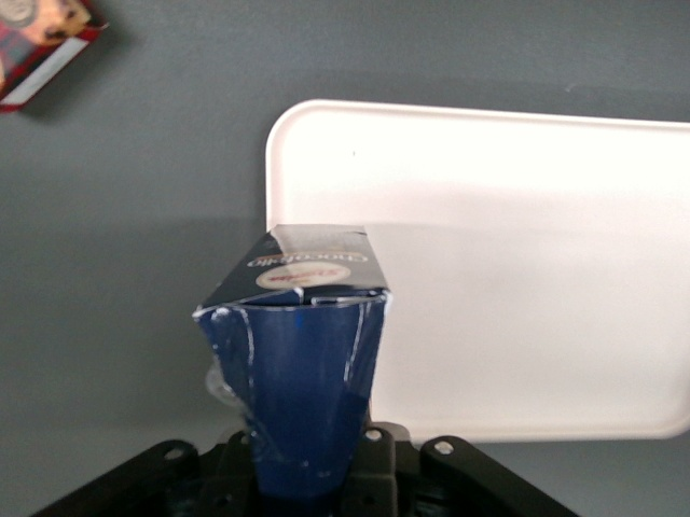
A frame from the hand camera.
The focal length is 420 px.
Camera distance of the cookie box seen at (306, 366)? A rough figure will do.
The depth of the cookie box seen at (306, 366) is 83 mm.
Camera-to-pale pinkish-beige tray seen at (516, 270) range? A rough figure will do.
The pale pinkish-beige tray seen at (516, 270) sits 293 mm from the camera.
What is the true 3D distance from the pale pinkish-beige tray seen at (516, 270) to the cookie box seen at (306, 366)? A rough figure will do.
distance from the pale pinkish-beige tray seen at (516, 270) to the cookie box seen at (306, 366) is roughly 246 mm
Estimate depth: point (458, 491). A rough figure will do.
Along the camera's viewing axis, point (458, 491) is 96 mm out.
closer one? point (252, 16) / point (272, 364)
Depth-wise, of point (252, 16) and point (272, 364), the nearer is point (272, 364).
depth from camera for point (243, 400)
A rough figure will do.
From where the picture was taken, point (243, 400) is about 86 mm away.
